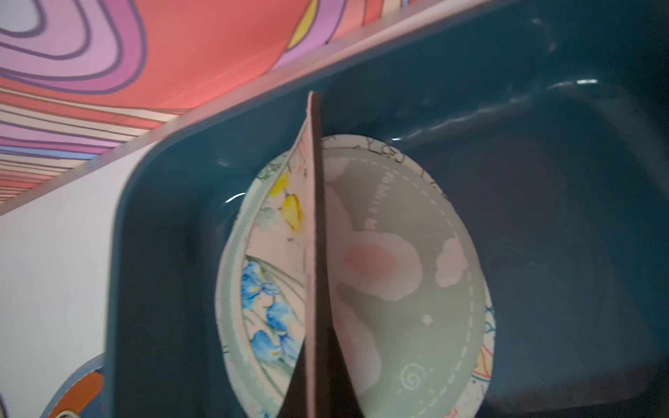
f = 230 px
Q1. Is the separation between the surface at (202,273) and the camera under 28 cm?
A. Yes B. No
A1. A. Yes

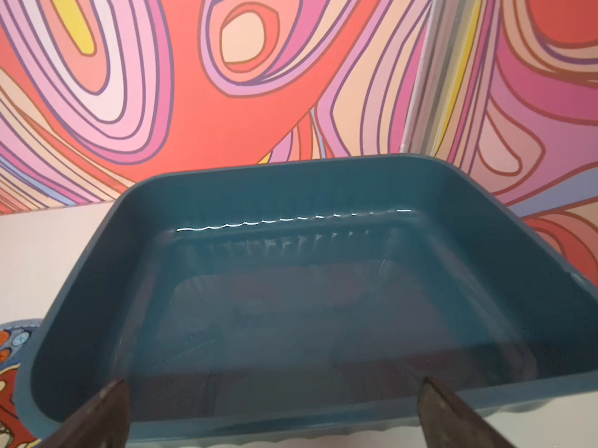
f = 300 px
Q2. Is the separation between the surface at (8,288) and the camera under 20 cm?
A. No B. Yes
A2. A. No

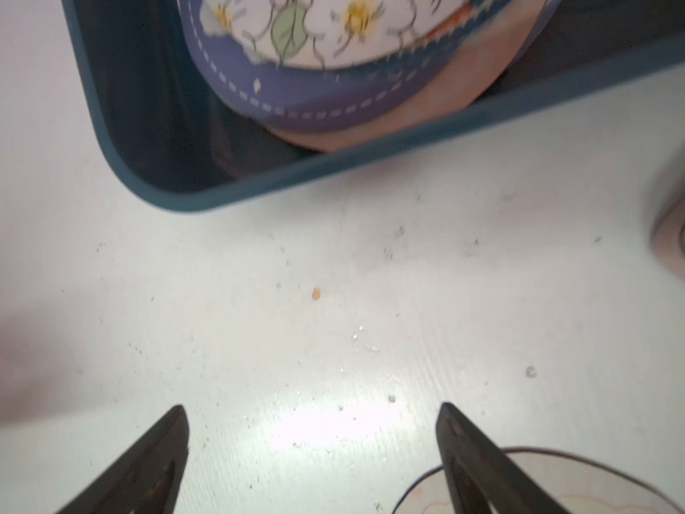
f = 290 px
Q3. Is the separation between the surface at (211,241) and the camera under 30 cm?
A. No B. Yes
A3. B. Yes

